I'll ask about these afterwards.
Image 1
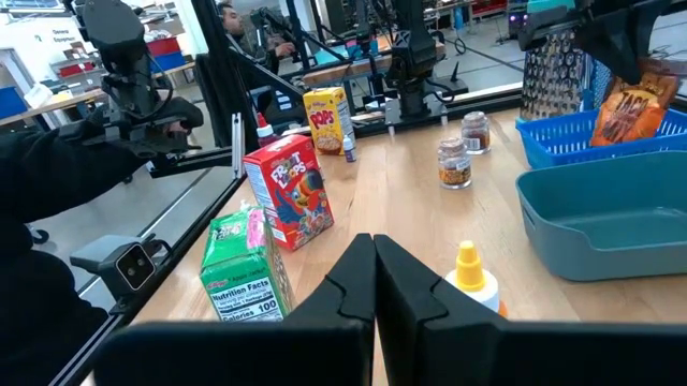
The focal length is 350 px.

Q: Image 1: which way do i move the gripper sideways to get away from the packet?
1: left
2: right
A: 1
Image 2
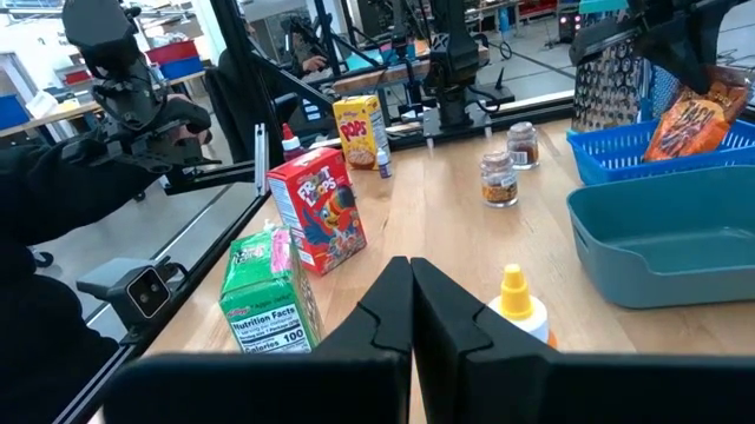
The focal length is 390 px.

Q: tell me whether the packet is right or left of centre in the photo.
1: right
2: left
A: 1
